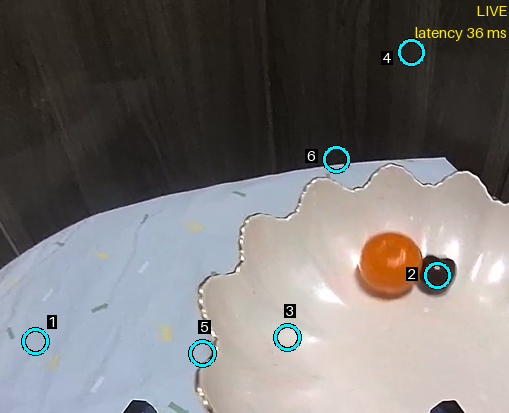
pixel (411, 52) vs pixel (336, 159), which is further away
Given pixel (411, 52) and pixel (336, 159), the farther one from the lens is pixel (336, 159).
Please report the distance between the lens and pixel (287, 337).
The photo places pixel (287, 337) at a depth of 24.4 centimeters.
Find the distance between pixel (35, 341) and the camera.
The distance from the camera to pixel (35, 341) is 27.4 centimeters.
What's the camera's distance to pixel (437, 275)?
Relative to the camera, pixel (437, 275) sits at a depth of 26.0 centimeters.
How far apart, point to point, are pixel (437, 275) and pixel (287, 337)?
A string stretched from pixel (437, 275) to pixel (287, 337) would measure 11.9 centimeters.
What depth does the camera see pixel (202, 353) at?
Judging by eye, pixel (202, 353) is 25.5 centimeters from the camera.
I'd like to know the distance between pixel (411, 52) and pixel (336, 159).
The Euclidean distance from pixel (411, 52) to pixel (336, 159) measures 21.9 centimeters.
